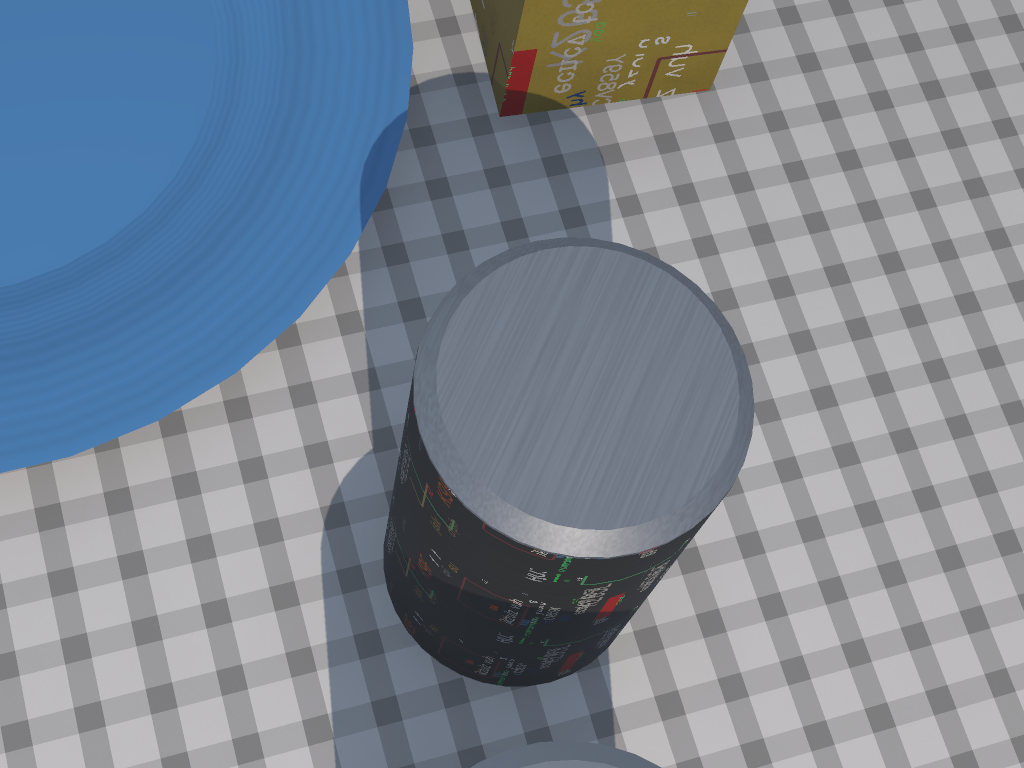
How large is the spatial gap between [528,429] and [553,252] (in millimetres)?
37

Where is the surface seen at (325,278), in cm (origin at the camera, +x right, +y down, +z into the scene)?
(-4.9, -2.8, 42.4)

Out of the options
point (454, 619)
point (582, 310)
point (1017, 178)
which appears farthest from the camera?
point (1017, 178)

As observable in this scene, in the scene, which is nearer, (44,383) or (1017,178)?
(44,383)

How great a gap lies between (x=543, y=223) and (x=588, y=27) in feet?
0.185

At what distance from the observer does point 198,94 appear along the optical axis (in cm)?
45.3

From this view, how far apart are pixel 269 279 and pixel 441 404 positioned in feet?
0.453

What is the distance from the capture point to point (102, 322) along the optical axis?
417 mm

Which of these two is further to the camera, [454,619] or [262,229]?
[262,229]

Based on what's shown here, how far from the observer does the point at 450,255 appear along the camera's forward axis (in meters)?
0.448

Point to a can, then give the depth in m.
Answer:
[558,455], 0.298 m

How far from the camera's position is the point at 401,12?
0.459 meters

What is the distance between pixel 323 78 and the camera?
45.1 centimetres

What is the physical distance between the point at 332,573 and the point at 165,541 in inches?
1.68

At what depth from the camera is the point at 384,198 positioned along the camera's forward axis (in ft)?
1.485

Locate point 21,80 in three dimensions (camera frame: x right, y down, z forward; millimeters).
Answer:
(-136, -84, 448)

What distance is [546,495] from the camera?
0.968 feet

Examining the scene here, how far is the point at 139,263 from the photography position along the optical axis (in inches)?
16.82
